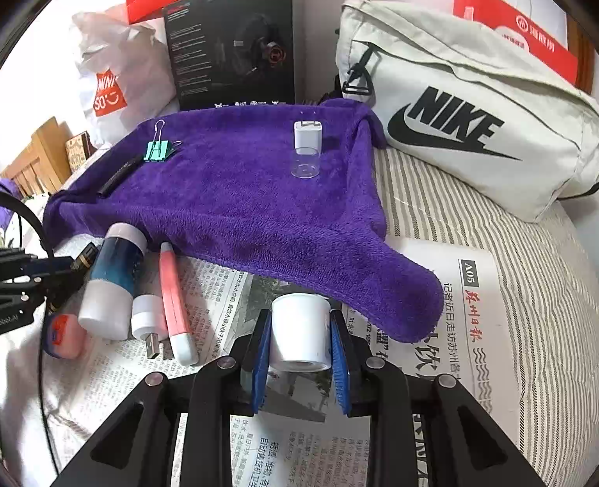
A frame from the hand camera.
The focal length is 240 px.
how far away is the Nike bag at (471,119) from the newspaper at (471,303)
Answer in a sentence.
The 3D distance between the newspaper at (471,303) and the Nike bag at (471,119) comes to 17 cm.
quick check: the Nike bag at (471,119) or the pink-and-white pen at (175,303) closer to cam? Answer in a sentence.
Of the Nike bag at (471,119) and the pink-and-white pen at (175,303), the lower depth value goes to the pink-and-white pen.
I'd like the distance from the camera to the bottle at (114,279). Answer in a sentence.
The camera is separated from the bottle at (114,279) by 11 cm.
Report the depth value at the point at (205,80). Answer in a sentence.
Looking through the camera, the point at (205,80) is about 30 cm away.
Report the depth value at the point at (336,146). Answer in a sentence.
The range from the camera to the point at (336,146) is 24 cm.
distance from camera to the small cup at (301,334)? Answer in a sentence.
Along the camera's viewing axis, the small cup at (301,334) is 10 cm out.
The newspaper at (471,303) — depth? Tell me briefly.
The camera depth at the newspaper at (471,303) is 12 cm.
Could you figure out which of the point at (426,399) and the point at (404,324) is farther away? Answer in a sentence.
Of the two, the point at (426,399) and the point at (404,324), the farther is the point at (404,324).
